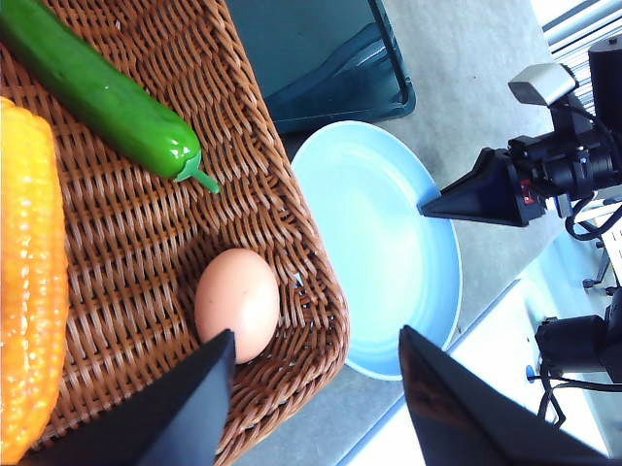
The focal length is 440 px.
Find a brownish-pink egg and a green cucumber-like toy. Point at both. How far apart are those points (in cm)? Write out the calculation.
Brownish-pink egg: pixel (235, 302), depth ≈ 21.8 cm
Green cucumber-like toy: pixel (108, 92), depth ≈ 21.3 cm
Gap across the image ≈ 11.8 cm
Depth gap = 21.8 − 21.3 = 0.5 cm
Distance = √(gap across the image² + depth gap²) = √(11.8² + 0.5²) = 11.8 cm
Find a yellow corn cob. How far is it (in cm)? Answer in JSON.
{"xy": [29, 273], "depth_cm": 15.8}
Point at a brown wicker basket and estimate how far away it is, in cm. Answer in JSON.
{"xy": [293, 223], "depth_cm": 24.6}
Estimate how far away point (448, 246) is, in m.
0.41
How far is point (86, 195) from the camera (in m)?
0.22
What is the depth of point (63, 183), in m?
0.21
